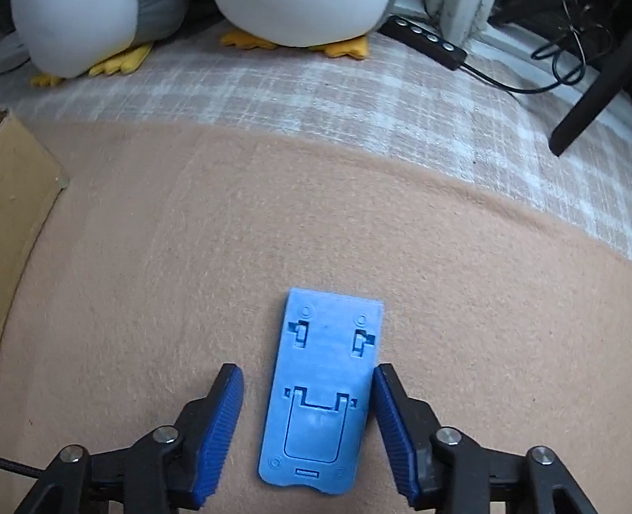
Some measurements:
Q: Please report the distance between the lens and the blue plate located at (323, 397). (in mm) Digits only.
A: 112
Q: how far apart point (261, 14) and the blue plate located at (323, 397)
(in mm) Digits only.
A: 209
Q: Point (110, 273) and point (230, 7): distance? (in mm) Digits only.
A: 176
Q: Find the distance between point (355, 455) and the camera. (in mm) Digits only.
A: 105
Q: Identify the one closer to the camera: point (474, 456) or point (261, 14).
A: point (474, 456)
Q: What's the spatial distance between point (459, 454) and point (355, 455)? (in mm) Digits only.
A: 53
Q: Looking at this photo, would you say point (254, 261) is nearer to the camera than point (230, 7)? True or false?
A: True.
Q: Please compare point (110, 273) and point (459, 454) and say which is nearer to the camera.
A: point (459, 454)
